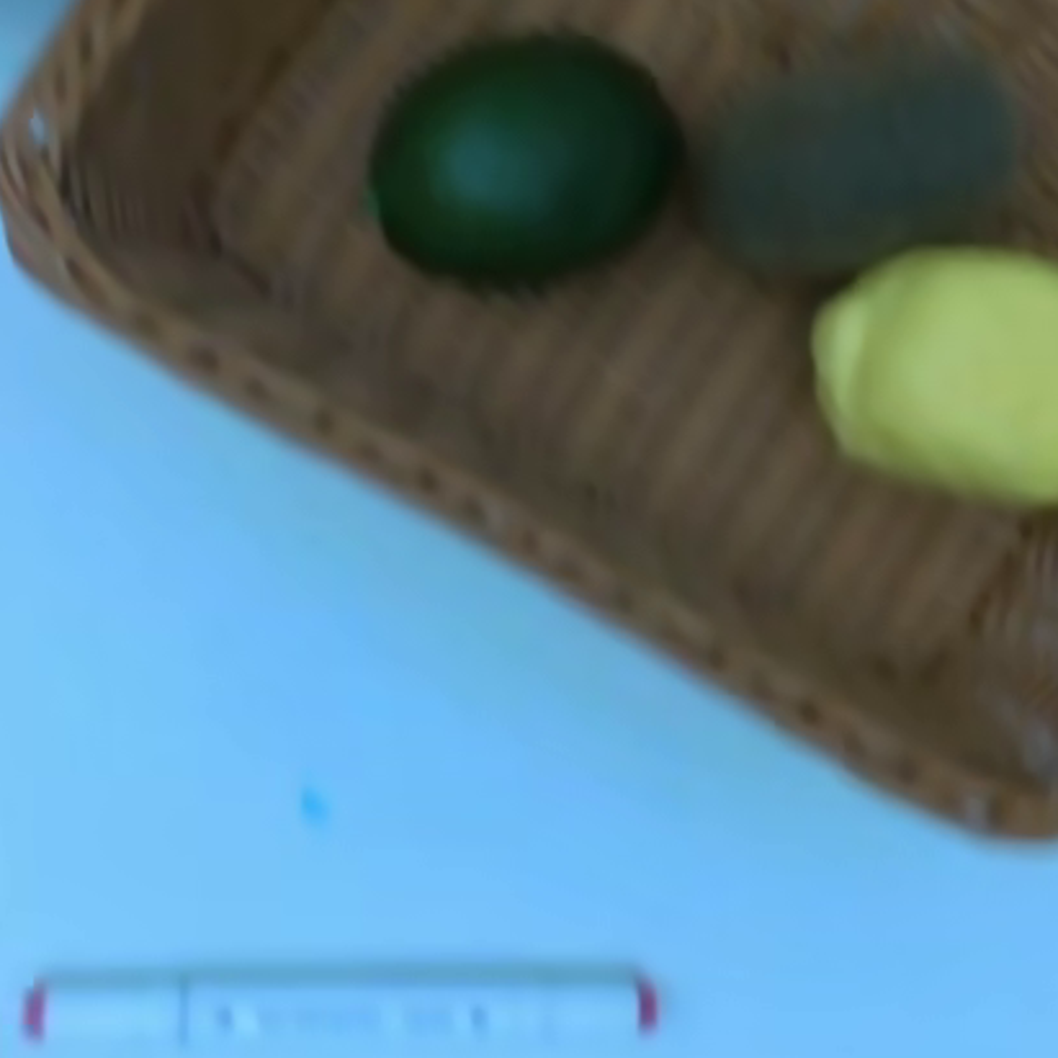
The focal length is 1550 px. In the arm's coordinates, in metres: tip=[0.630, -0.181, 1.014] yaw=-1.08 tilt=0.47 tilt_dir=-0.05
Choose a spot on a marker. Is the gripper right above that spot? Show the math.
Marker: pixel (279, 1002)
Where the gripper would land: (260, 713)
Gap right in the picture: about 0.004 m
Gap up in the picture: about -0.073 m
Picture right, in the arm's axes = (cos(yaw), sin(yaw)) = (cos(-1.08), sin(-1.08)) = (0.471, -0.882)
Picture up, in the arm's axes = (-sin(yaw), cos(yaw)) = (0.882, 0.471)
Move = gap right * picture right + gap up * picture up = 0.004 * (0.471, -0.882) + (-0.073) * (0.882, 0.471) = (-0.063, -0.038) m
New position = tip + move = (0.630, -0.181) + (-0.063, -0.038) = (0.567, -0.219) m
Distance to move = sqrt((-0.063)^2 + (-0.038)^2) = 0.074 m
Lined up (within 0.02 m)? 0.074 >= 0.02, so no
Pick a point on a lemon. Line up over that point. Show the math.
Lemon: pixel (987, 377)
Where the gripper would land: (260, 713)
Gap right in the picture: about 0.162 m
Gap up in the picture: about 0.081 m
Picture right, in the arm's axes = (cos(yaw), sin(yaw)) = (cos(-1.08), sin(-1.08)) = (0.471, -0.882)
Picture up, in the arm's axes = (-sin(yaw), cos(yaw)) = (0.882, 0.471)
Move = gap right * picture right + gap up * picture up = 0.162 * (0.471, -0.882) + 0.081 * (0.882, 0.471) = (0.148, -0.105) m
New position = tip + move = (0.630, -0.181) + (0.148, -0.105) = (0.778, -0.286) m
Distance to move = sqrt(0.148^2 + (-0.105)^2) = 0.181 m
Lined up before the move (within 0.02 m)? 0.181 >= 0.02, so no
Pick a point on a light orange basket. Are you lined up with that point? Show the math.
Light orange basket: pixel (1000, 662)
Where the gripper would land: (260, 713)
Gap right in the picture: about 0.190 m
Gap up in the picture: about 0.012 m
Picture right, in the arm's axes = (cos(yaw), sin(yaw)) = (cos(-1.08), sin(-1.08)) = (0.471, -0.882)
Picture up, in the arm's axes = (-sin(yaw), cos(yaw)) = (0.882, 0.471)
Move = gap right * picture right + gap up * picture up = 0.190 * (0.471, -0.882) + 0.012 * (0.882, 0.471) = (0.100, -0.162) m
New position = tip + move = (0.630, -0.181) + (0.100, -0.162) = (0.730, -0.343) m
Distance to move = sqrt(0.100^2 + (-0.162)^2) = 0.190 m
Lined up (within 0.02 m)? 0.190 >= 0.02, so no
